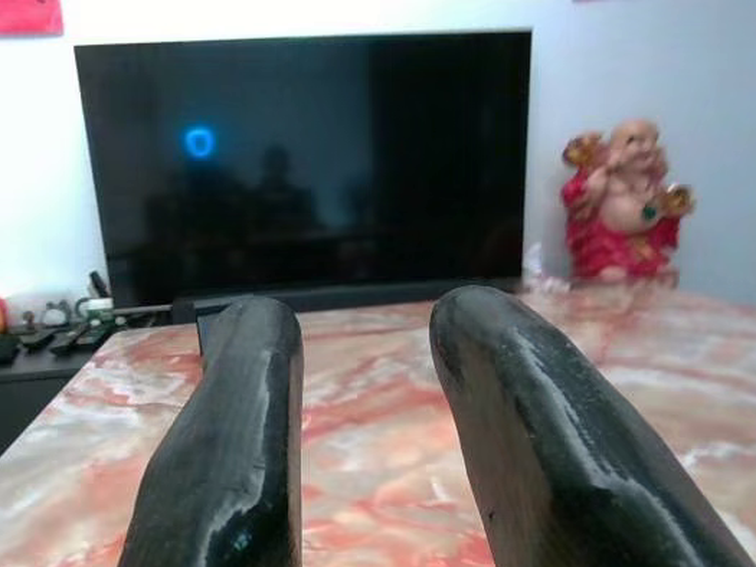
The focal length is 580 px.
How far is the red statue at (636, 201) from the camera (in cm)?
140.3
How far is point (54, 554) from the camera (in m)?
0.353
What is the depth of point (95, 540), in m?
0.364
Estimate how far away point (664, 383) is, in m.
0.533
